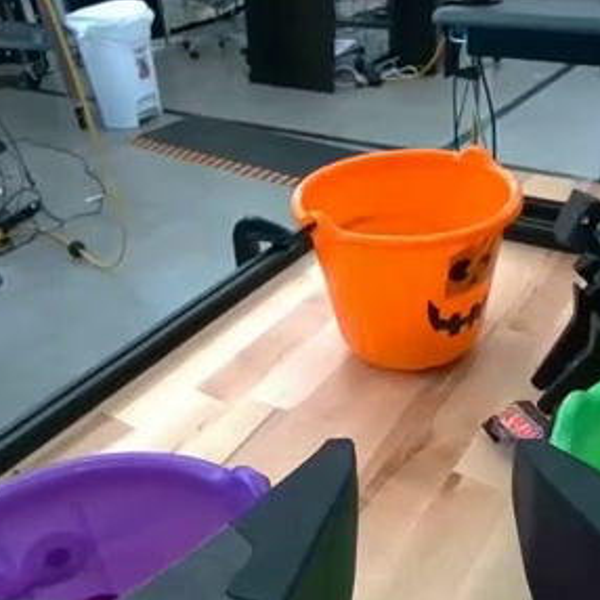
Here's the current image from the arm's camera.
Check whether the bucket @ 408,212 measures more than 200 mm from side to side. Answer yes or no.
No.
